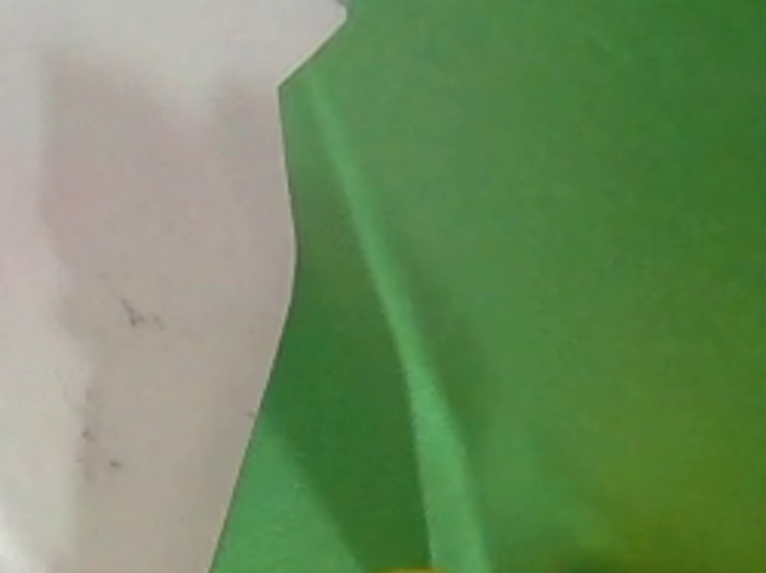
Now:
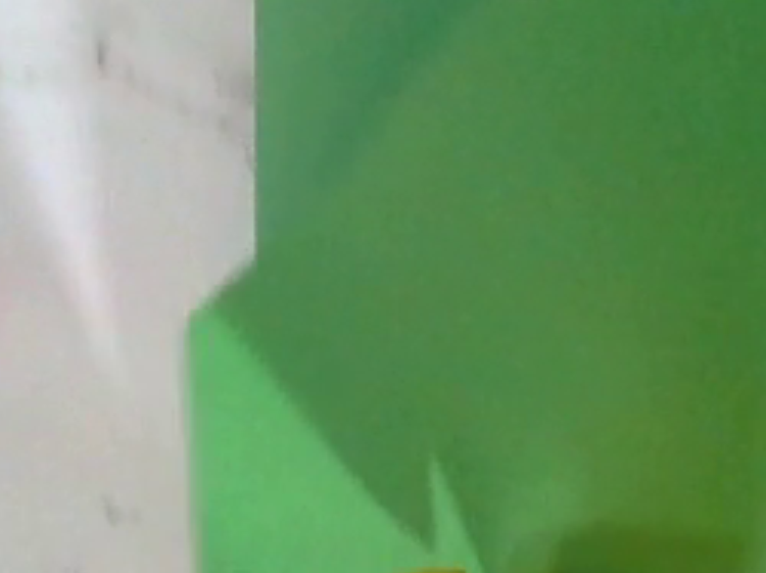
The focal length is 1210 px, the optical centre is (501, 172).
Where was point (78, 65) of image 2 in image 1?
out of view
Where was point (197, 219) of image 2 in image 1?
out of view
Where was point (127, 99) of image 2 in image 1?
out of view
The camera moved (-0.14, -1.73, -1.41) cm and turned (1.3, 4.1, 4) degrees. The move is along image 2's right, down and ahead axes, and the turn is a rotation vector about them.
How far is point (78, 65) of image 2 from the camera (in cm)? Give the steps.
Same point in image 1: out of view, so can't triangulate
Depth ≈ 12.2 cm
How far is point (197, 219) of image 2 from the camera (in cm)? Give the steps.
Same point in image 1: out of view, so can't triangulate
Depth ≈ 11.6 cm
